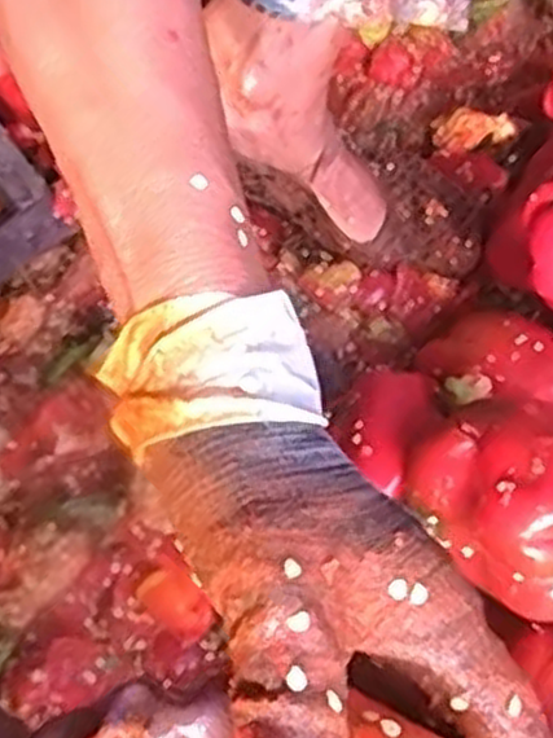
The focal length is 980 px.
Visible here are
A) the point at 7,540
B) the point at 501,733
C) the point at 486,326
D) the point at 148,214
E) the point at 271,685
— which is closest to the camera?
the point at 271,685

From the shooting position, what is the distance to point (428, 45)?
0.71 metres

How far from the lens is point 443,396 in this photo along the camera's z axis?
48.5 centimetres

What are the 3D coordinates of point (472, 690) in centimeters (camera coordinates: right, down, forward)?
(4.9, 8.0, 25.0)

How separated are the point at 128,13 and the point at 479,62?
1.621 feet

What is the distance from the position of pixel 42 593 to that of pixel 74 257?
0.733ft

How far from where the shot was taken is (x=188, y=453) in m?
0.25

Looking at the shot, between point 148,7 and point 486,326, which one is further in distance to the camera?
point 486,326

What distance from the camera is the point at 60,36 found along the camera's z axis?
29.2cm

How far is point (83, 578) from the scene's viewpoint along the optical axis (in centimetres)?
47.5

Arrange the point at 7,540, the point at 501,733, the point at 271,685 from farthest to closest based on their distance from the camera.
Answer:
1. the point at 7,540
2. the point at 501,733
3. the point at 271,685

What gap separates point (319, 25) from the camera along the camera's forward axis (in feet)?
1.64

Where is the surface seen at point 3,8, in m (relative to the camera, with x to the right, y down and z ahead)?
(-0.086, -0.113, 0.301)

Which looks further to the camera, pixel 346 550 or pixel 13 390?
pixel 13 390

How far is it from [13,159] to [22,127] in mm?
57

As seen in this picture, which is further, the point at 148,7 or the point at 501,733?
the point at 148,7

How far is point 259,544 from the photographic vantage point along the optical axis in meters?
0.23

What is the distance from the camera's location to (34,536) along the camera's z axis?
46.1 centimetres

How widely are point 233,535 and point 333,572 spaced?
2.5 centimetres

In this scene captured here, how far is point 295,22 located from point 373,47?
23.2 cm

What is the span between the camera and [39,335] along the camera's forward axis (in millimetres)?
557

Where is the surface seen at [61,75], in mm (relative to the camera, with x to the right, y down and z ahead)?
(-65, -89, 292)

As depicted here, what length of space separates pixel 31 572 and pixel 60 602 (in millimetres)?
21
